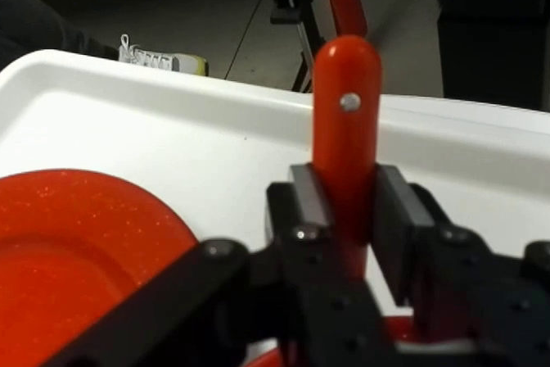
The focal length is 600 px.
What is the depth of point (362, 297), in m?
0.100
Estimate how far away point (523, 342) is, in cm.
9.0
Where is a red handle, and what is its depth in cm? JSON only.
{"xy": [349, 59], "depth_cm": 14.6}
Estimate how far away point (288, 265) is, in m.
0.117
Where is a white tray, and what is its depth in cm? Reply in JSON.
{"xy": [200, 137], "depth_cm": 34.8}
